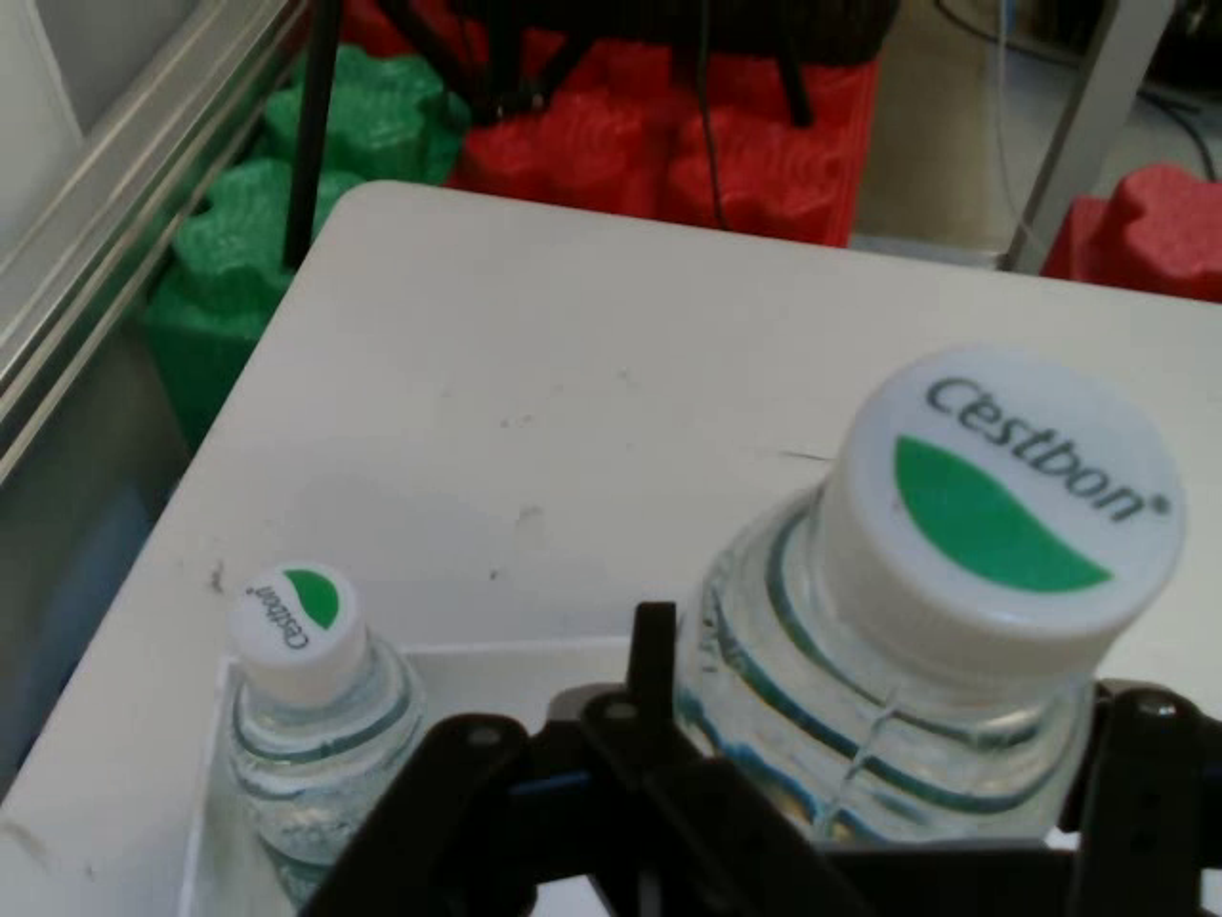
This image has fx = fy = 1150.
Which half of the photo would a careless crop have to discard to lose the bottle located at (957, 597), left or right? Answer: Right.
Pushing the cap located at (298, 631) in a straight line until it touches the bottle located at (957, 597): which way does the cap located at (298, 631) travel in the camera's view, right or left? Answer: Right.
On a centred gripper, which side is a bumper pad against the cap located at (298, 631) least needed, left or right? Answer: Right.
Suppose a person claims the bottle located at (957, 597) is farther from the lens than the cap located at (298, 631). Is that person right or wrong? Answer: Wrong.
